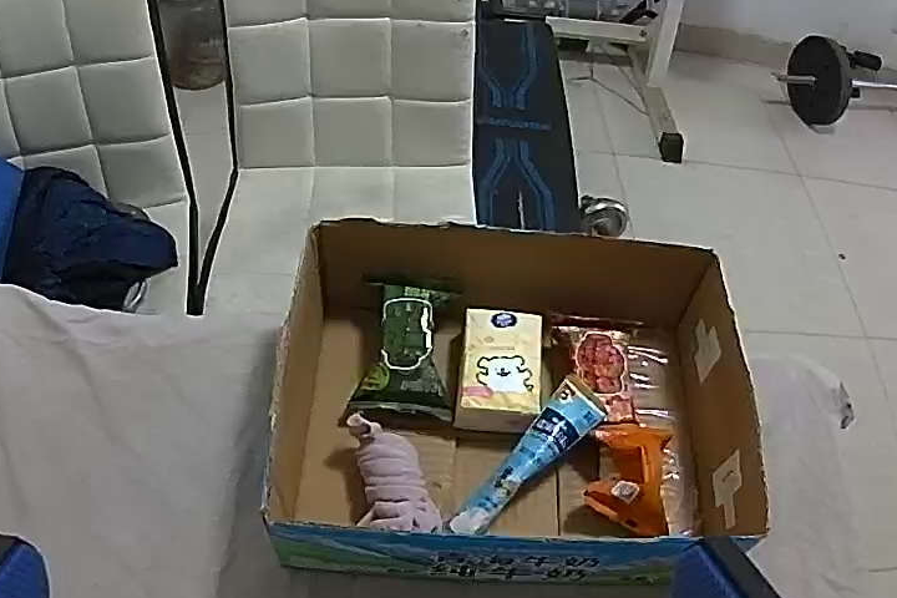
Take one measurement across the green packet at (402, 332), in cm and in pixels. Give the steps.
Actual span: about 10.5 cm
Endpoints: (398, 414), (405, 281)
Span in pixels = sqrt((405 - 398)^2 + (414 - 281)^2) = 133 px
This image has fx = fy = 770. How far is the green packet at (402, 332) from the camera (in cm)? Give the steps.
Depth = focal length * actual span / span in pixels = 770 * 10.5 / 133 = 60.8 cm
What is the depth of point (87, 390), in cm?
62.0
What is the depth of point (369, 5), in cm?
105.7
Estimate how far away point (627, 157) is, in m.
1.889
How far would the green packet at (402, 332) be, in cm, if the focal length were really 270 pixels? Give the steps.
Depth = focal length * actual span / span in pixels = 270 * 10.5 / 133 = 21.3 cm
